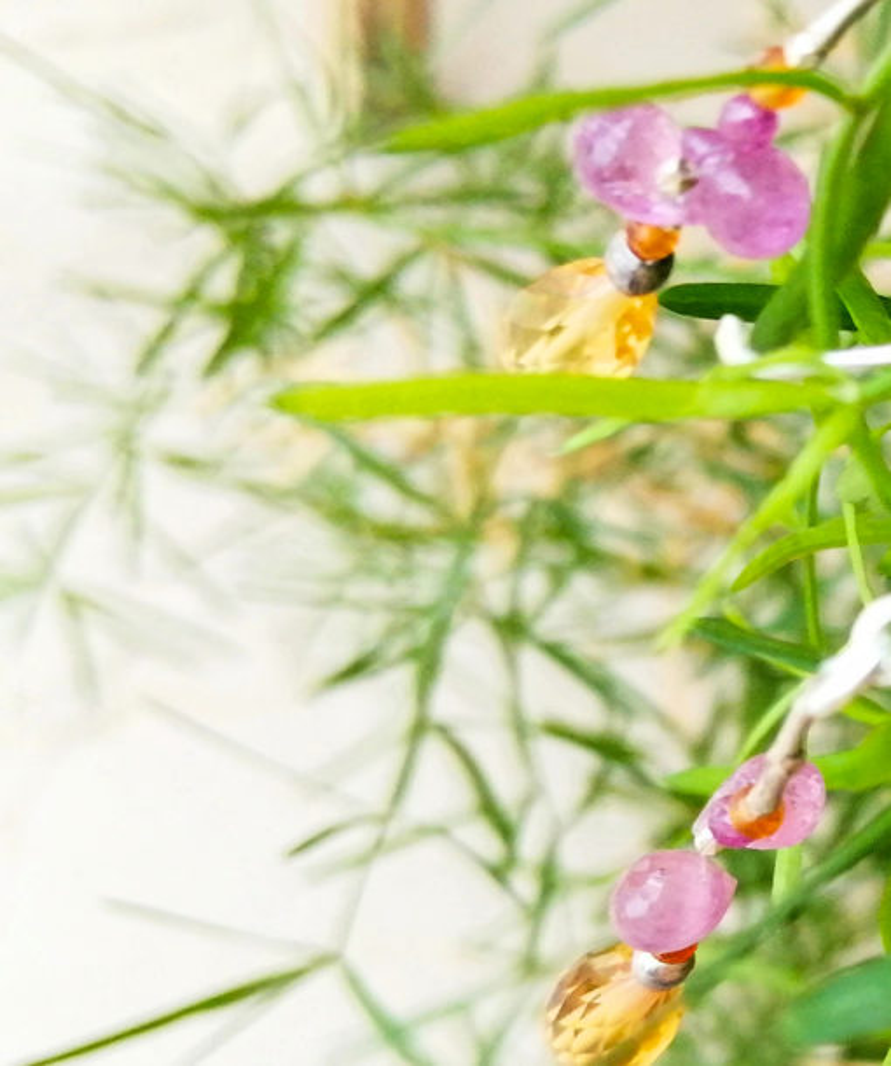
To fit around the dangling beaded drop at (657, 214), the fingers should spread 1.2 cm.
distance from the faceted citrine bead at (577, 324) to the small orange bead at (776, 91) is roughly 2.4 cm
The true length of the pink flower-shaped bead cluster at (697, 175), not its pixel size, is 1.3 cm.
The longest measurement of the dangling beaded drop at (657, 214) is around 2.1 cm.
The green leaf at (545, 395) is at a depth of 8.6 cm.
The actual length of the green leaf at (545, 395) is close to 2.5 cm.
